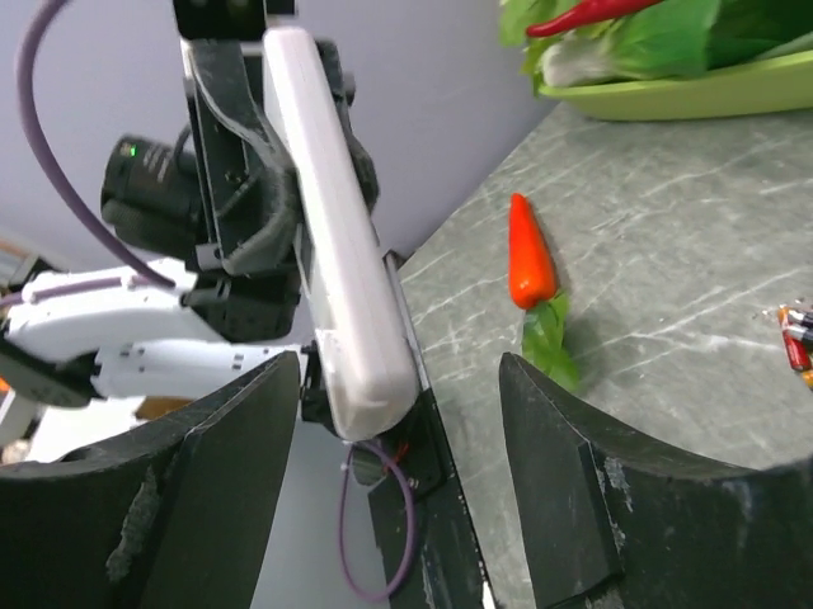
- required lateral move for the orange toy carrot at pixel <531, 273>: Right
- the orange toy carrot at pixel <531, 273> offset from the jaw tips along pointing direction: 25.8 centimeters
